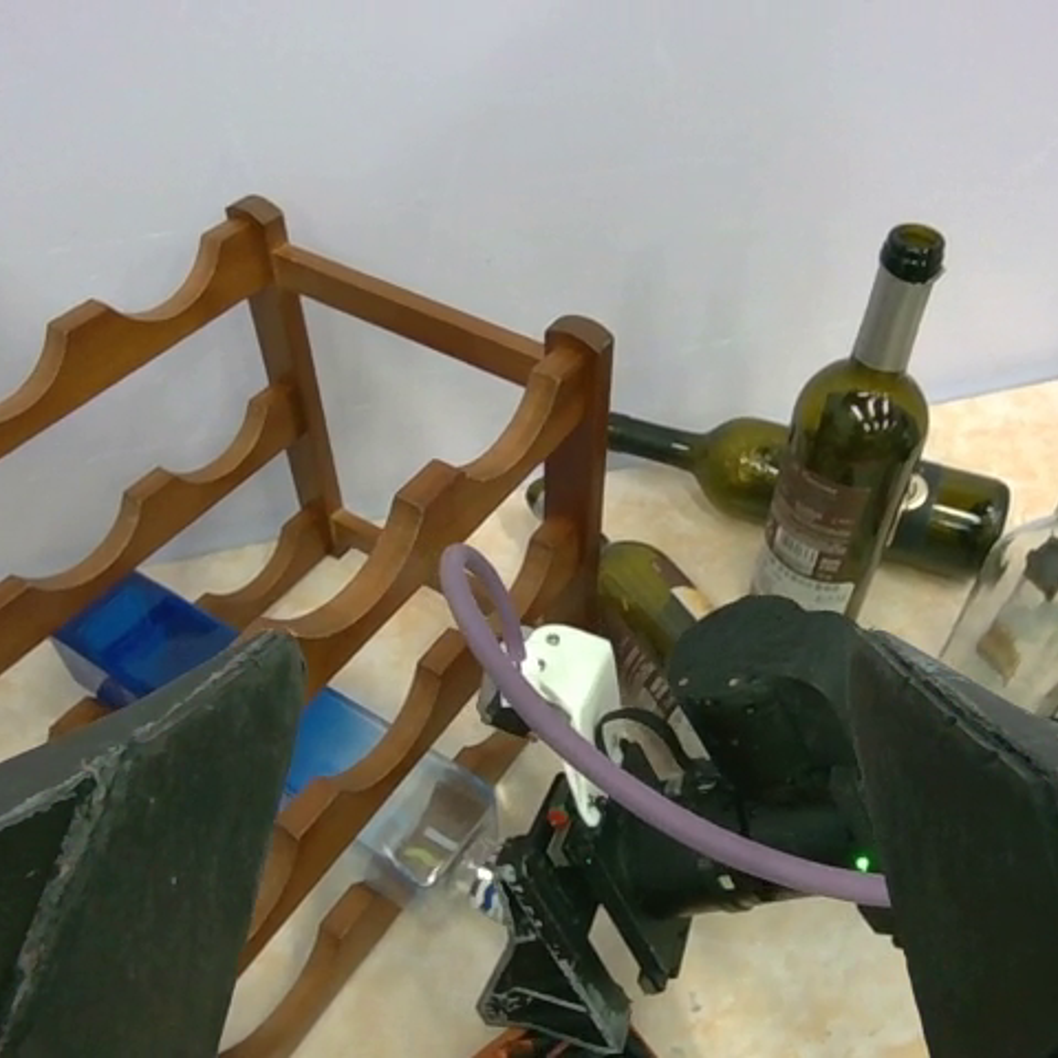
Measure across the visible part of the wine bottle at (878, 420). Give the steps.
True size: about 7.0 cm
Opposite edges: (799, 398), (924, 433)
Apparent size = sqrt((924 - 799)^2 + (433 - 398)^2) = 130 px
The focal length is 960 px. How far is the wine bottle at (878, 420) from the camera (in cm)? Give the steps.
Depth = focal length * true size / apparent size = 960 * 7.0 / 130 = 51.7 cm
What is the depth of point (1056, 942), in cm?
8.5
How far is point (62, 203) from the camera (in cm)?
52.0
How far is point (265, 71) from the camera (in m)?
0.507
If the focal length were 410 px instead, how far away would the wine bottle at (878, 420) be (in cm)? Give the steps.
Depth = focal length * true size / apparent size = 410 * 7.0 / 130 = 22.1 cm
